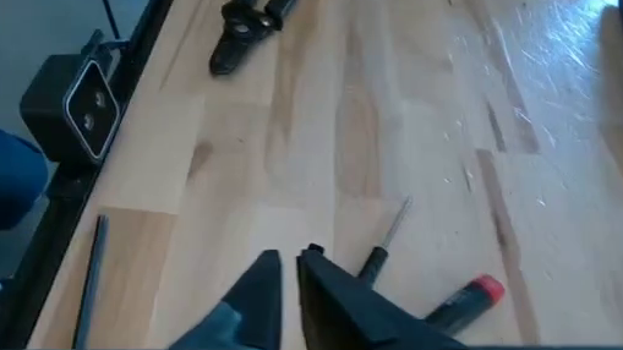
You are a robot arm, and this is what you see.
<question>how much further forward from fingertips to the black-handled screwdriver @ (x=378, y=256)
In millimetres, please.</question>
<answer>Looking down the gripper's axis, the fingertips are behind the black-handled screwdriver @ (x=378, y=256) by 85 millimetres.</answer>
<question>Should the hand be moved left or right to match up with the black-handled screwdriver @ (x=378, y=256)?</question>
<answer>In the photo, the black-handled screwdriver @ (x=378, y=256) is found to the right of the gripper.</answer>
